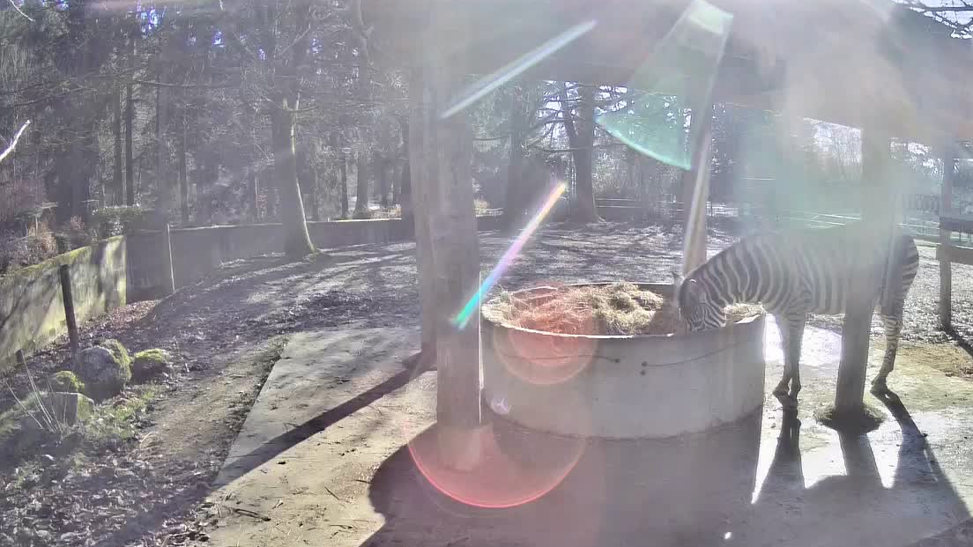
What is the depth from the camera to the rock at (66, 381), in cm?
727.3
